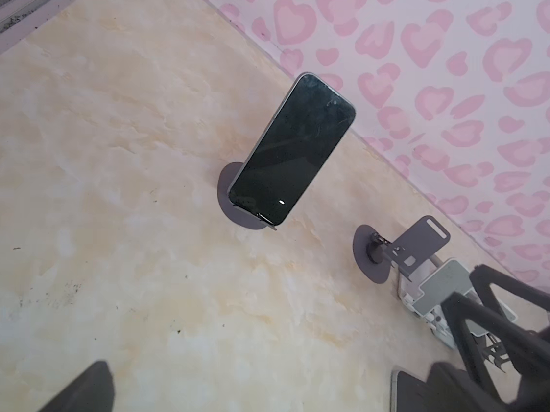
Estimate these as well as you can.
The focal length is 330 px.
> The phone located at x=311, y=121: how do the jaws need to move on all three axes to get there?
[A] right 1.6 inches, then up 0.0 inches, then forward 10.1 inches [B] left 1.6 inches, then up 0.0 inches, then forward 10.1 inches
A
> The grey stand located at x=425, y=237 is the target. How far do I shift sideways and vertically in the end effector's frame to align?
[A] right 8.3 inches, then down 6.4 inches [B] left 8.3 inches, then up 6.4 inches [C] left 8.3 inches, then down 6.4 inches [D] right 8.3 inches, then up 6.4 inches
A
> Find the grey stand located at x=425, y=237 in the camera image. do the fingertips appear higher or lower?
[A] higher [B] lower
B
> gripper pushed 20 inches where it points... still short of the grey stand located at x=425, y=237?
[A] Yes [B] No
B
